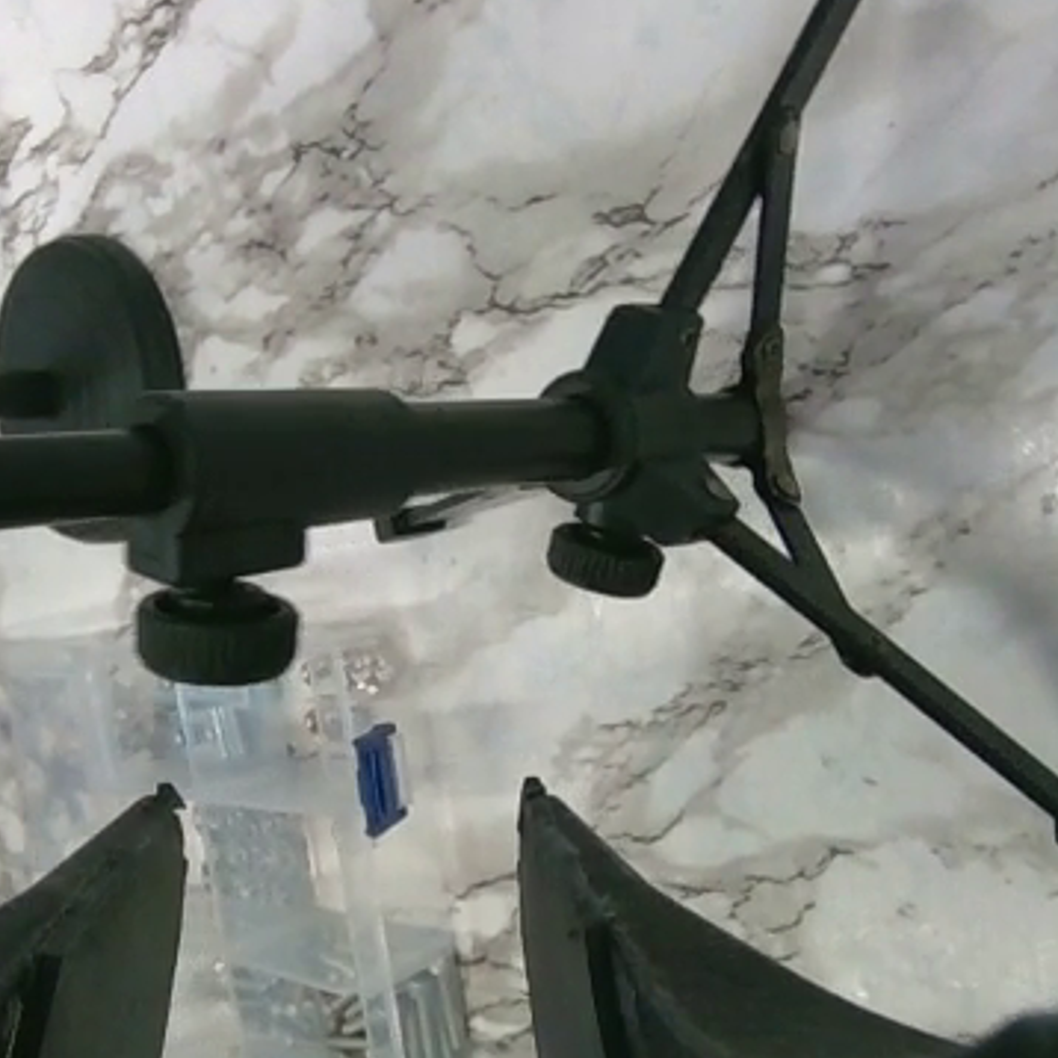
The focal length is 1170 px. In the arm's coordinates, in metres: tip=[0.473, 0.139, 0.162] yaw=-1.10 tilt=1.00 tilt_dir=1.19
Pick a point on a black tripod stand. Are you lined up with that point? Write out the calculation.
Black tripod stand: at (332, 462)
Spot straight below the gripper: (851, 662)
Gap right in the image ≈ -0.008 m
Gap up in the image ≈ 0.044 m
Image right, in the arm's axes = (cos(yaw), sin(yaw)) = (cos(-1.10), sin(-1.10)) = (0.454, -0.891)
Image up, in the arm's axes = (-sin(yaw), cos(yaw)) = (0.891, 0.454)
Move = gap right × image right + gap up × image up = -0.008 × (0.454, -0.891) + 0.044 × (0.891, 0.454) = (0.036, 0.027) m
Goal = tip + move = (0.473, 0.139) + (0.036, 0.027) = (0.509, 0.166) m
Length of the move = √(0.036² + 0.027²) = 0.045 m
Lined up (within 0.02 m)? 0.045 ≥ 0.02, so no
